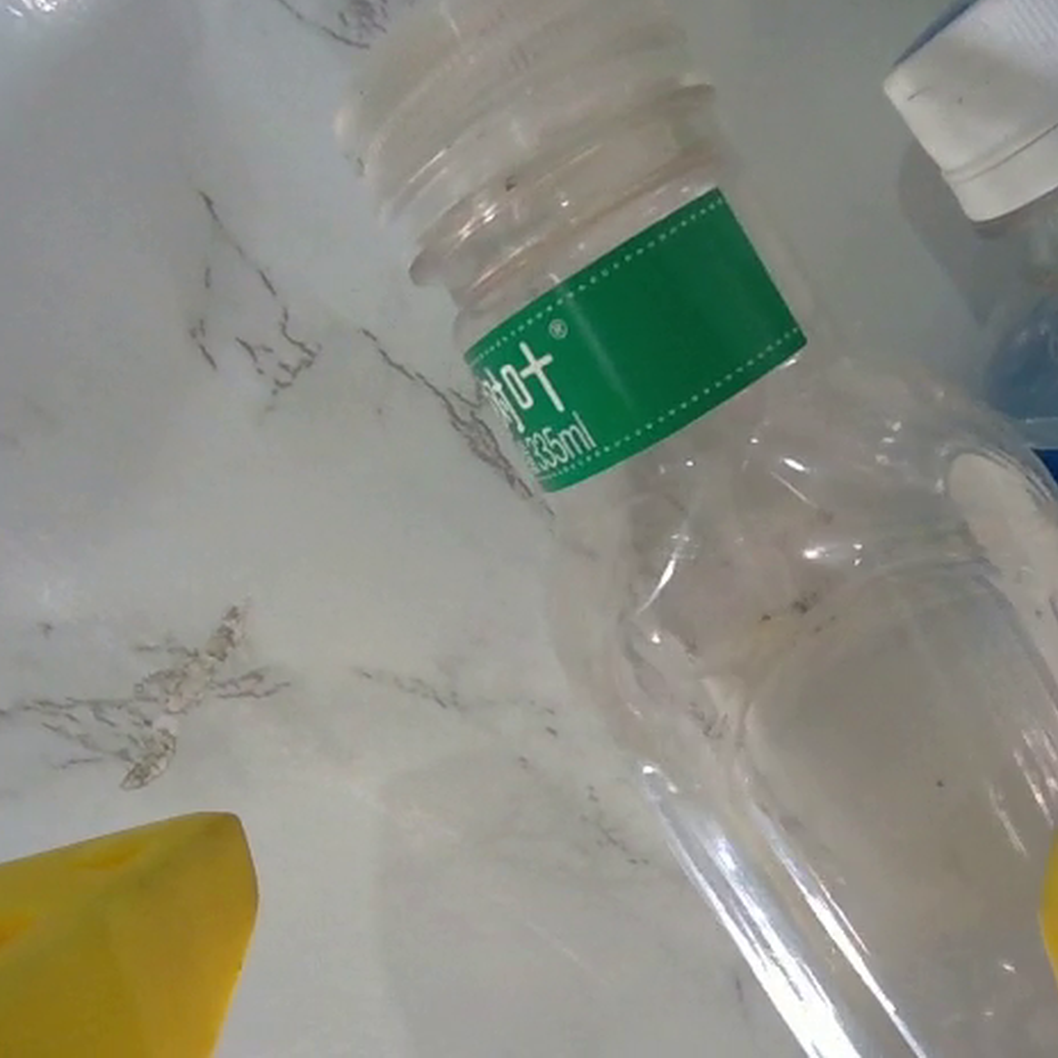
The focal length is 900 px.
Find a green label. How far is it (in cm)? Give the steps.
Pixel: (676, 322)
Opposite edges: (509, 424), (763, 267)
Apparent size = √((763 - 509)² + (424 - 267)²) = 299 px
Actual size ≈ 3.2 cm
Distance from the camera = focal length × actual size / apparent size = 900 × 3.2 / 299 = 9.6 cm
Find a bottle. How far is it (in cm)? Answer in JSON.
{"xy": [849, 641], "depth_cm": 9.1}
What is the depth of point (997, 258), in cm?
13.8
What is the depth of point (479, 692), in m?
0.142
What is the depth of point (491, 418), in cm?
13.4
